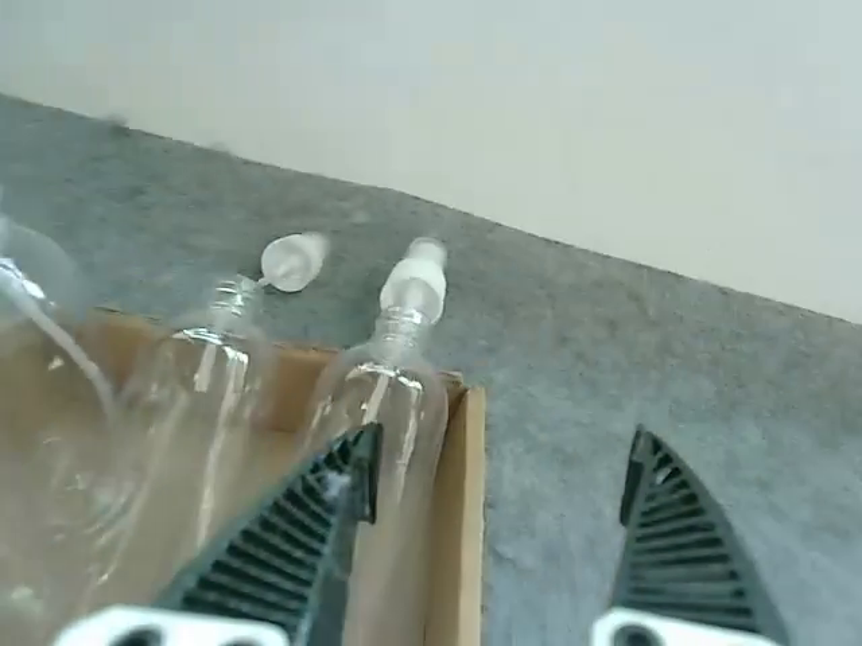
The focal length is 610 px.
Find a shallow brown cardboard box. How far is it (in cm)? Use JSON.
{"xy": [453, 622], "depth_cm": 15.6}
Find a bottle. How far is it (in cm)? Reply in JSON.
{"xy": [193, 393], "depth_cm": 20.8}
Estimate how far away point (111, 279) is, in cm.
27.0
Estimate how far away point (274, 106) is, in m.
0.35
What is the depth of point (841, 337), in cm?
35.0
